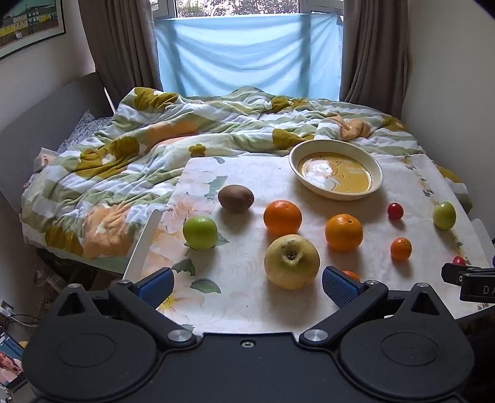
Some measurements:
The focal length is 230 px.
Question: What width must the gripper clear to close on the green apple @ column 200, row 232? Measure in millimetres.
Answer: approx. 51mm

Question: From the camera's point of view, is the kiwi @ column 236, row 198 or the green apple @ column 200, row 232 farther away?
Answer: the kiwi

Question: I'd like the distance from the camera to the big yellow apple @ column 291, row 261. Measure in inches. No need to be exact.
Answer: approx. 10in

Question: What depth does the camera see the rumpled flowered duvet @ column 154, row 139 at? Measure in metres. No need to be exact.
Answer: approx. 0.92m

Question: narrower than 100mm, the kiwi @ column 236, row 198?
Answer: yes

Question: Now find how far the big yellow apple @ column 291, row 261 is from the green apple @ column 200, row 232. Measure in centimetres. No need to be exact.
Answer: approx. 13cm

